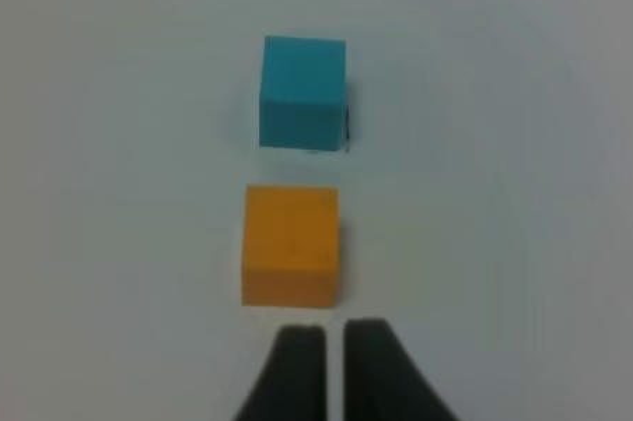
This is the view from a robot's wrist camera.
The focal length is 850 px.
Please estimate how far the small blue cube seen at (303,73) lies ahead of the gripper tips along its pointing axis. Answer in a sentence.
=> Along the tool axis, the small blue cube seen at (303,73) sits beyond the tool tip by 29.5 centimeters.
How far in front of the tool tip does the orange block seen at (290,234) sit along the gripper's pointing direction, ignoring sideways offset? Answer in a sentence.
=> The forward offset of the orange block seen at (290,234) from the gripper's fingertips along the gripper's axis is 21.9 centimeters.
